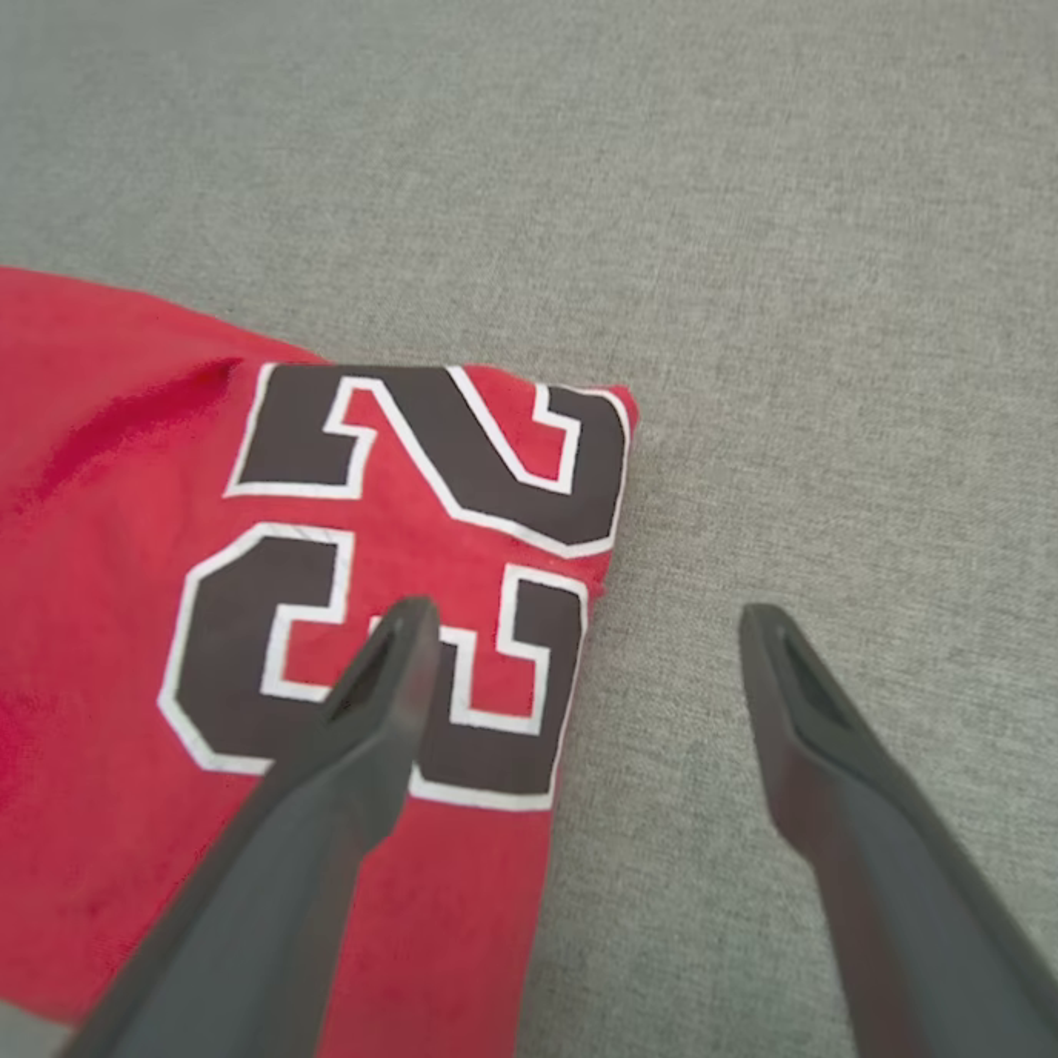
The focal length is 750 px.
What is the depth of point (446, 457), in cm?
14.4
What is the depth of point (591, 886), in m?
0.155
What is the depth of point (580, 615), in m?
0.148
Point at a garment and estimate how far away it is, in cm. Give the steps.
Location: (37, 615)
Edge pixels: (25, 1009), (165, 301)
Apparent size = sqrt((165 - 25)^2 + (1009 - 301)^2) = 722 px
True size ≈ 15.9 cm
Depth = focal length * true size / apparent size = 750 * 15.9 / 722 = 16.5 cm
